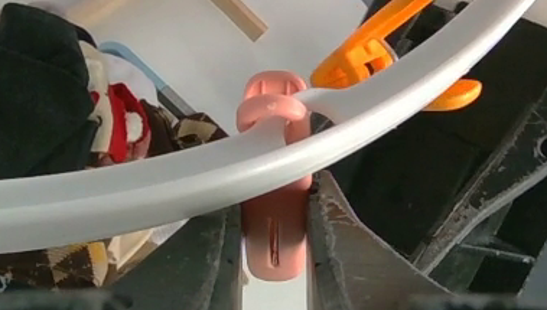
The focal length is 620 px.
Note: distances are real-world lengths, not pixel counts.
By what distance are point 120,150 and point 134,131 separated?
0.017m

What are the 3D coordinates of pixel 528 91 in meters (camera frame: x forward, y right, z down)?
(0.209, 0.087, -0.022)

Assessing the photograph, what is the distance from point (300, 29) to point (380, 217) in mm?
637

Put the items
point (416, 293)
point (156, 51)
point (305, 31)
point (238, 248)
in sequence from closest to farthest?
point (416, 293) → point (238, 248) → point (156, 51) → point (305, 31)

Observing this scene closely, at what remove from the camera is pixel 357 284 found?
0.081 meters

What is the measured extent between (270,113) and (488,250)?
12.0cm

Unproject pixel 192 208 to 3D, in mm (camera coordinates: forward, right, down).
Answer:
(108, -14, 9)

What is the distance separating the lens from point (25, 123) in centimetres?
36.9

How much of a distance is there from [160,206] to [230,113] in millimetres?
591

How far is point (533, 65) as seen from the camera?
0.697 ft

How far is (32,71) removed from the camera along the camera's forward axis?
0.368 meters

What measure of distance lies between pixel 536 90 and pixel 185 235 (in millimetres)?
152

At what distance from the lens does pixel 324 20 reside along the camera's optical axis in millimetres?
840

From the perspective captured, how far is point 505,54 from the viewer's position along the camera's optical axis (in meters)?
0.218

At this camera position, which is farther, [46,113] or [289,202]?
[46,113]

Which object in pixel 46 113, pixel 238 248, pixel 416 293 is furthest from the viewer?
pixel 46 113

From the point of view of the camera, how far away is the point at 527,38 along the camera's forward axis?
0.218 m

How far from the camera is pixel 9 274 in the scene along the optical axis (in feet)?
1.294

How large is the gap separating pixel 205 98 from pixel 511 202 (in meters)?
0.506

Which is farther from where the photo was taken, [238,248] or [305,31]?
[305,31]

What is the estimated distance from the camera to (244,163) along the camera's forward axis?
11.0 centimetres

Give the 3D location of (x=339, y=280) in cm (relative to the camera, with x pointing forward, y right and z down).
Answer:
(8.3, 0.9, 1.6)

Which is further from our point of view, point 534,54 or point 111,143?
point 111,143
